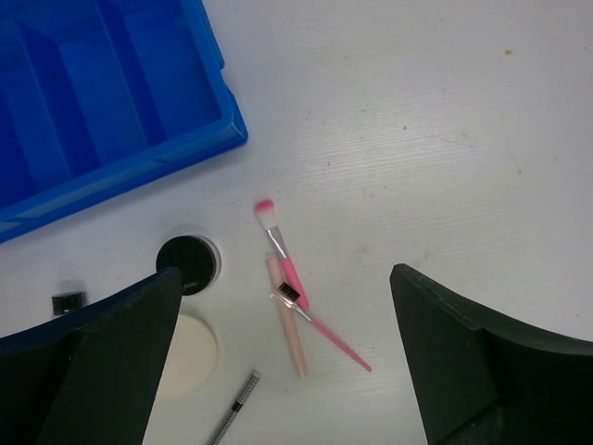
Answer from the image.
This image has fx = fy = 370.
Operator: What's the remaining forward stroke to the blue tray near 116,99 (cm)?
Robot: 28.1 cm.
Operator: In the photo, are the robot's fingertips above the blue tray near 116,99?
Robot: No.
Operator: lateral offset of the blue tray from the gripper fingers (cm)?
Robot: Left by 19.3 cm.
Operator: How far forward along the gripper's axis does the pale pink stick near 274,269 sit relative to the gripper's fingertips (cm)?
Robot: 13.1 cm.
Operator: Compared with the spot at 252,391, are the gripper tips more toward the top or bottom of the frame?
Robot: Top.
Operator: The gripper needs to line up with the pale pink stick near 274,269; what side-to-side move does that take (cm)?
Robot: Left by 1.9 cm.
